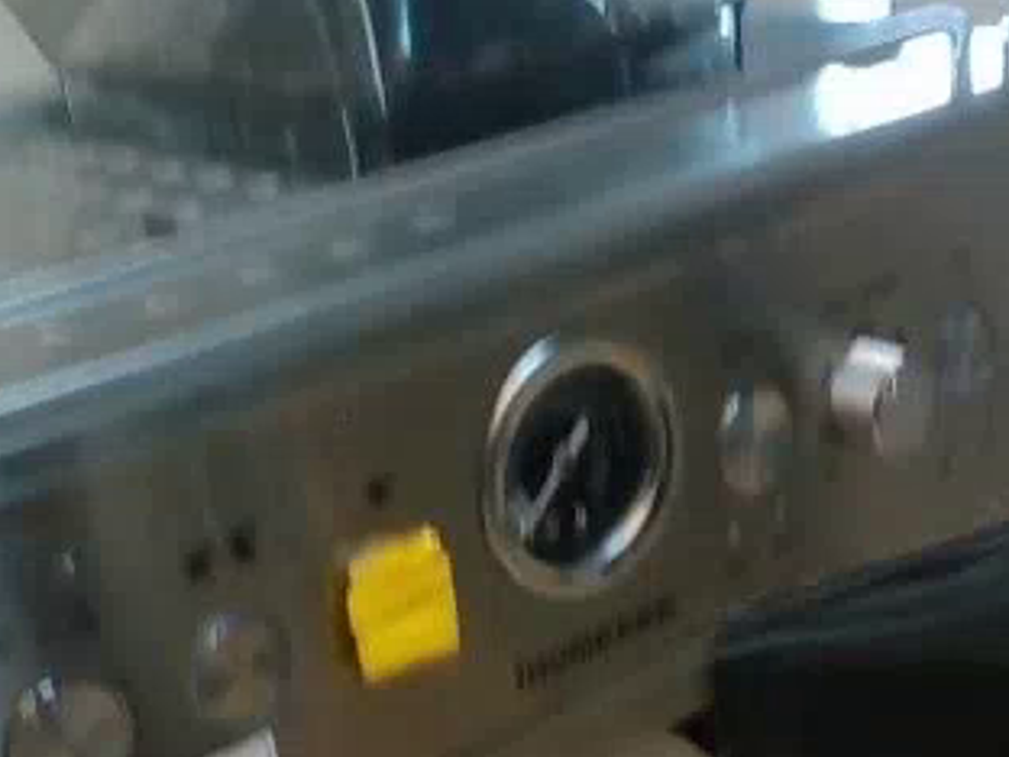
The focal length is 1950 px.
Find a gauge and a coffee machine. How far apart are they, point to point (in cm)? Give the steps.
Gauge: pixel (583, 415), depth ≈ 34.0 cm
Coffee machine: pixel (88, 545), depth ≈ 27.9 cm
Gap across the image ≈ 7.6 cm
Depth gap = 34.0 − 27.9 = 6.1 cm
Straight-line distance = √(gap across the image² + depth gap²) = √(7.6² + 6.1²) = 9.7 cm
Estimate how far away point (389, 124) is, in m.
0.37
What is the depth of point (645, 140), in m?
0.36
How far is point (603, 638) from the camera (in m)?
0.36
